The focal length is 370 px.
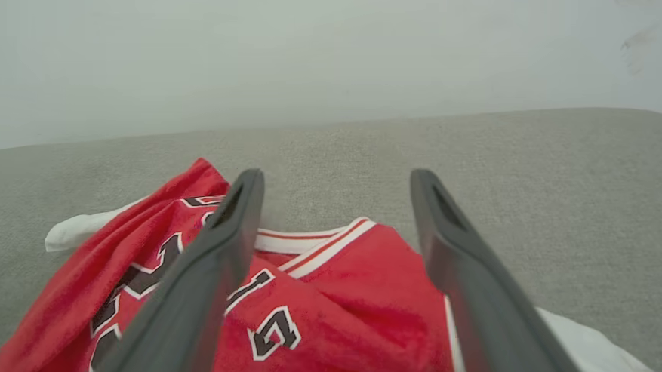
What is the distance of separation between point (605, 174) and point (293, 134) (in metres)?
0.327

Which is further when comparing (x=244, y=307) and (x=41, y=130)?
(x=41, y=130)

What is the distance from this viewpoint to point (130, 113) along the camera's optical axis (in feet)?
2.325

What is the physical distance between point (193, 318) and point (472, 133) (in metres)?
0.391

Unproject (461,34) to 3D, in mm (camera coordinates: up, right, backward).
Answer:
(231, 198, -543)

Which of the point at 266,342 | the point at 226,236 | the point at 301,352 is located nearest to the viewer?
the point at 226,236

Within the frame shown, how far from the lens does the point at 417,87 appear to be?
1.977ft

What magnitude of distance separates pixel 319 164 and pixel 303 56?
11.12 inches

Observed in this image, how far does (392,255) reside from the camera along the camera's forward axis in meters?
0.228

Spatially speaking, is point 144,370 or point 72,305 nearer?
point 144,370

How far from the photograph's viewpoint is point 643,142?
0.358m

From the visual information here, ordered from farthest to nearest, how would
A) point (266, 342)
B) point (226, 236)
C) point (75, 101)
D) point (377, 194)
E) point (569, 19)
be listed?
point (75, 101) > point (569, 19) > point (377, 194) > point (266, 342) > point (226, 236)

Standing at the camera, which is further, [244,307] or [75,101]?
[75,101]

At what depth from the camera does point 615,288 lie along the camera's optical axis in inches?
9.38

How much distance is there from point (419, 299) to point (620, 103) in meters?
0.602

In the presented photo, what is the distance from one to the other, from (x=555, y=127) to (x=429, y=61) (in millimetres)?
243

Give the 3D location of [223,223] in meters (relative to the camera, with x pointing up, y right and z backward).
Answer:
(-0.009, -0.025, -0.088)

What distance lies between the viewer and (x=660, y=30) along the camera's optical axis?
501 millimetres

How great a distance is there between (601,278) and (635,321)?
32 mm

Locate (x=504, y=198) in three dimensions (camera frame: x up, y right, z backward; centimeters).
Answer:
(-1.0, 14.7, -31.2)

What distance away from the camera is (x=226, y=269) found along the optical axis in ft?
0.267

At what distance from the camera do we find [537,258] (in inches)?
10.31

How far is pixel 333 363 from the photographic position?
198mm
